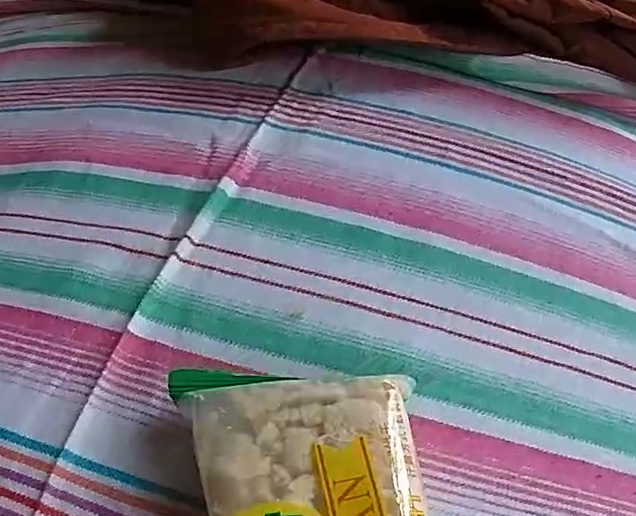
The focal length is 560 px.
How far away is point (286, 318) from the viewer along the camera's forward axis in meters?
0.162

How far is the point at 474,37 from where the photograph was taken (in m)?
0.263

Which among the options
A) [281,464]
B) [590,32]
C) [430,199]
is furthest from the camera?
[590,32]

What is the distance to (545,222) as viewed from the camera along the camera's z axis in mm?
200

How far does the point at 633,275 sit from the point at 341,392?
0.133m

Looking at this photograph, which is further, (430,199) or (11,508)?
(430,199)

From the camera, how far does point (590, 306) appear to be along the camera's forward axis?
6.85 inches

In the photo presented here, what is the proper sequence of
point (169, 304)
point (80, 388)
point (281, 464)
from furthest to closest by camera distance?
point (169, 304) > point (80, 388) > point (281, 464)

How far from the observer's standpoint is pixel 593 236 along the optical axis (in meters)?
0.198

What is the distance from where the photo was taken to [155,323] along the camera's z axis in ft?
0.519

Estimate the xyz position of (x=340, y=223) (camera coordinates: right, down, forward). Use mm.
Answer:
(7, -12, 189)

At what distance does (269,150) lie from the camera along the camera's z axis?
21.6 cm

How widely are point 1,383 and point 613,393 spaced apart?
0.187 meters

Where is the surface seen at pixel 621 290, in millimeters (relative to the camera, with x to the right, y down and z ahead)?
(109, 5, 180)

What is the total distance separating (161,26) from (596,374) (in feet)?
0.953

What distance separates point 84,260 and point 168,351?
0.166 feet

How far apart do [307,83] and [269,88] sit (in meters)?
0.017

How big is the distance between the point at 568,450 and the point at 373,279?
7.8 centimetres

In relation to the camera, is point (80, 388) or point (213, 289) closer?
point (80, 388)

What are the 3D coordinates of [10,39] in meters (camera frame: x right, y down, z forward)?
(-0.206, -0.169, 0.326)

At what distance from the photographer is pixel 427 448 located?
136mm

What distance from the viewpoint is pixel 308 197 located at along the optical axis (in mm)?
198

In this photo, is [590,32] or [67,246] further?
[590,32]
